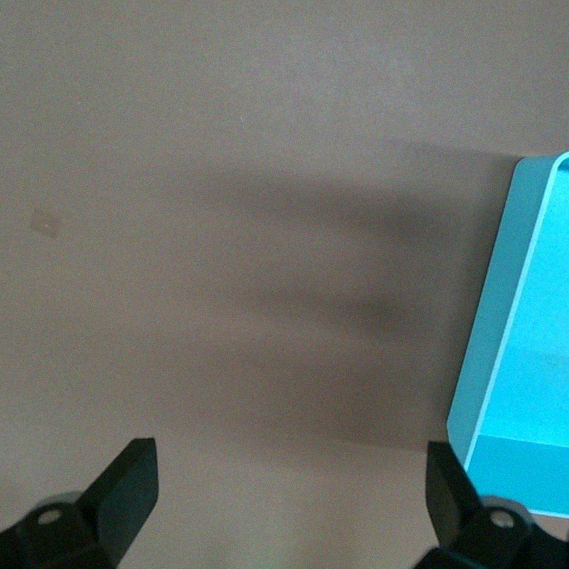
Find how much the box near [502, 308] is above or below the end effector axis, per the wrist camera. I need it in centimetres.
up: 1.5 centimetres
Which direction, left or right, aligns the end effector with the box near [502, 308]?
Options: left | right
right
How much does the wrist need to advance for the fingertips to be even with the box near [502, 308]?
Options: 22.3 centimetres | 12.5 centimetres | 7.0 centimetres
22.3 centimetres
